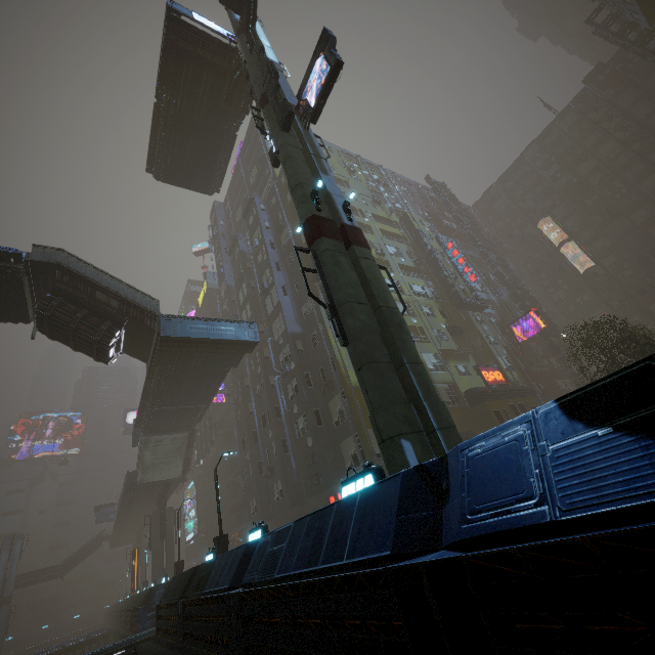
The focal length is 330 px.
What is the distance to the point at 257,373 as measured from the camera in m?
31.7

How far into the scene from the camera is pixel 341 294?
29.0 feet

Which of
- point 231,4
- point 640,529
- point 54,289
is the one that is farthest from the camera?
point 231,4

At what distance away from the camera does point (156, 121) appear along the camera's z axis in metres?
24.1

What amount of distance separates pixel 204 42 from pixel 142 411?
27806 millimetres

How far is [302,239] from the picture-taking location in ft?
95.8

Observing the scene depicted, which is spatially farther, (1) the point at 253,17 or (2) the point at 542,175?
(2) the point at 542,175

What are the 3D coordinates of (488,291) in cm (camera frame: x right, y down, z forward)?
(2236, -504, 4544)

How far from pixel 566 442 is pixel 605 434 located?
27 cm

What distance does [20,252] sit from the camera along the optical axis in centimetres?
1762

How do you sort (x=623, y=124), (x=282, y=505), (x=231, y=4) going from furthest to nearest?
(x=623, y=124), (x=282, y=505), (x=231, y=4)

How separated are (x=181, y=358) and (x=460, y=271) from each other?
32.5 m

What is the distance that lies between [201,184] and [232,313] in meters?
16.3

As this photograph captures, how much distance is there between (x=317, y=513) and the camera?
5.48m

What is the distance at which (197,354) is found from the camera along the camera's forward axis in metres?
22.4

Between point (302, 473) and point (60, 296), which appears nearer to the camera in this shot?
point (60, 296)

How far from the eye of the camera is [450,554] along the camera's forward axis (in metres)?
2.83

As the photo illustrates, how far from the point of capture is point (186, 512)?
181 ft

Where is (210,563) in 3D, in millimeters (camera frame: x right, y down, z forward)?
(-3642, 7333, 10180)

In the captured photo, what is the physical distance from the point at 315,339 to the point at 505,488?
77.6 ft

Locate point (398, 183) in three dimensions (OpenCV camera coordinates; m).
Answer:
(11.77, -23.79, 54.19)

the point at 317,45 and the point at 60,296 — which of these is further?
the point at 60,296

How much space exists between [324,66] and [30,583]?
78.2 metres
